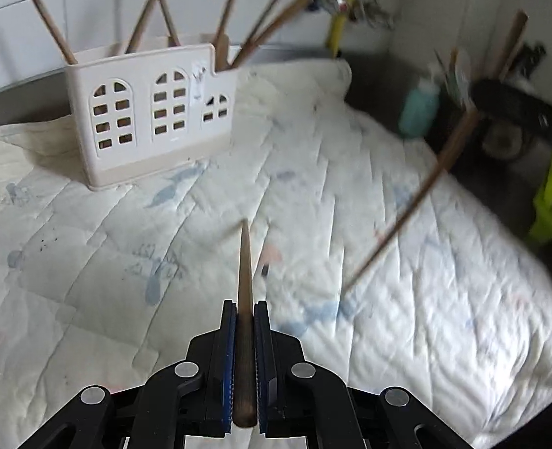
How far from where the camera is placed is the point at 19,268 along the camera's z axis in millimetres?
197

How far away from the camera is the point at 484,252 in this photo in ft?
1.076

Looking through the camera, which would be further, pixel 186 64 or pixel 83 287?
pixel 186 64

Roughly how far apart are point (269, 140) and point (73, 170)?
264 millimetres

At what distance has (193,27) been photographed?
0.352 meters

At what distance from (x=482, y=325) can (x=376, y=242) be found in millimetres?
148

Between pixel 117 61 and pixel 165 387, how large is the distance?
263 millimetres

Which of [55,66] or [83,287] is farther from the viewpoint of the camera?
[55,66]

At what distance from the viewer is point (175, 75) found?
10.41 inches

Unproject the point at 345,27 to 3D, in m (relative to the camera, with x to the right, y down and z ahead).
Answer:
(0.142, -0.379, 0.491)

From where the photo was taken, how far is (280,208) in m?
0.316

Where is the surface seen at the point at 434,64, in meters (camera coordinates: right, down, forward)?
(0.315, -0.309, 0.474)

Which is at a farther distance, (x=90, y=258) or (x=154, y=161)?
(x=154, y=161)

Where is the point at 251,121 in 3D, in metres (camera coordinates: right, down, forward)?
(-0.036, -0.158, 0.448)

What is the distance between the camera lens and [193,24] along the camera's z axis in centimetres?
35.0

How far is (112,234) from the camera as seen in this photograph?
0.817 ft

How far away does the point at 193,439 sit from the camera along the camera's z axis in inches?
5.83

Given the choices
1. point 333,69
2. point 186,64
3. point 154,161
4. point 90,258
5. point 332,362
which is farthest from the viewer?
point 333,69

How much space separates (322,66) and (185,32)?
0.250 m

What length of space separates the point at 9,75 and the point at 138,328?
0.348 meters

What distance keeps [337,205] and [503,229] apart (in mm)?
293

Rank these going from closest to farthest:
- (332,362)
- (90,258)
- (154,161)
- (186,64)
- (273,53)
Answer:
(332,362) → (90,258) → (186,64) → (154,161) → (273,53)

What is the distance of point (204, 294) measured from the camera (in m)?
0.227
